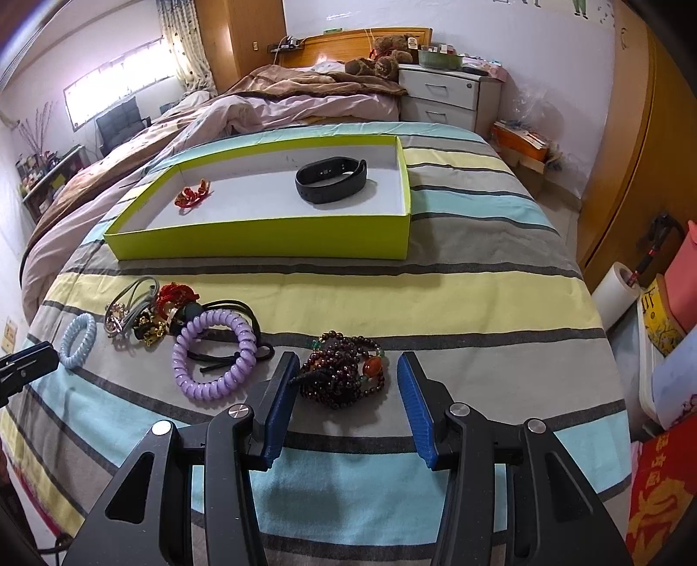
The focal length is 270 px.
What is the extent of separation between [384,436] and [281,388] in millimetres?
50

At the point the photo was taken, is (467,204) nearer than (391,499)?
No

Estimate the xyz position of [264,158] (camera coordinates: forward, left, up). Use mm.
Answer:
(265, 92, 151)

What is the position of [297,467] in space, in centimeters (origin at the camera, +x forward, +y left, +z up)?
(9.5, 2.1, -7.5)

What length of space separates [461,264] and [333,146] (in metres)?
0.184

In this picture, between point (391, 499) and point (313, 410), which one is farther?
point (313, 410)

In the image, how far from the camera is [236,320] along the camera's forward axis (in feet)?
0.436

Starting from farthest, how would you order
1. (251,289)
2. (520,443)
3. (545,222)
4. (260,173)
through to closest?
(260,173) > (545,222) > (251,289) > (520,443)

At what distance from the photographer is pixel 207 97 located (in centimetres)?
182.8

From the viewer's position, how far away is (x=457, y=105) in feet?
2.876

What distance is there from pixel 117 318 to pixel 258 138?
1.115 ft

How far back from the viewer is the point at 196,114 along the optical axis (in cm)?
117.9

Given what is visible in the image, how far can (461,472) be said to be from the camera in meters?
0.051

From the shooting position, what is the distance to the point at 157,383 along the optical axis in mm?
123

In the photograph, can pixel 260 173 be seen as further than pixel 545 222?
Yes

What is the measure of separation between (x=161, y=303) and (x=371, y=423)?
0.447 feet

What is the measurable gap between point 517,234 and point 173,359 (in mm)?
249

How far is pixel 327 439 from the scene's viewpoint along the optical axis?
0.104 m

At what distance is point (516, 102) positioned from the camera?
92.0 cm

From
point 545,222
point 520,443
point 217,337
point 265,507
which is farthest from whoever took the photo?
point 545,222

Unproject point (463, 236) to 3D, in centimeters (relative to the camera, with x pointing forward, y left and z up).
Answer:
(17.7, -8.4, 4.0)

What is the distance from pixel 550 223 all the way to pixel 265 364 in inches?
10.01

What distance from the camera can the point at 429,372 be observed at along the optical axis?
0.395ft
